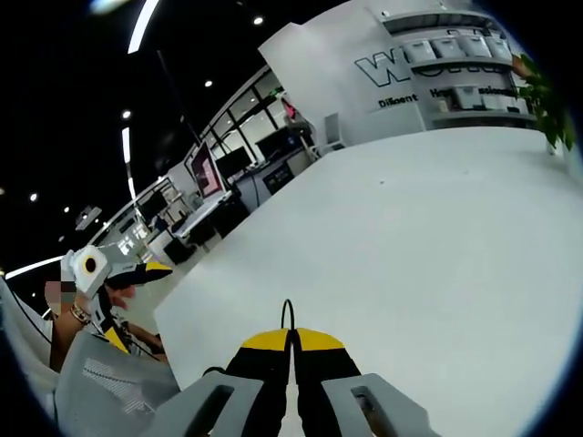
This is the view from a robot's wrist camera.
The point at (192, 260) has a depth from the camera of 295.4 cm.
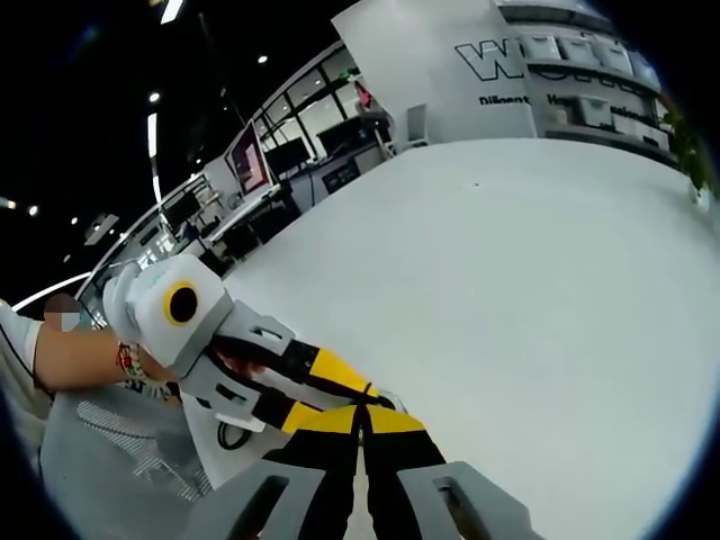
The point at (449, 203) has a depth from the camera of 36.9 cm.
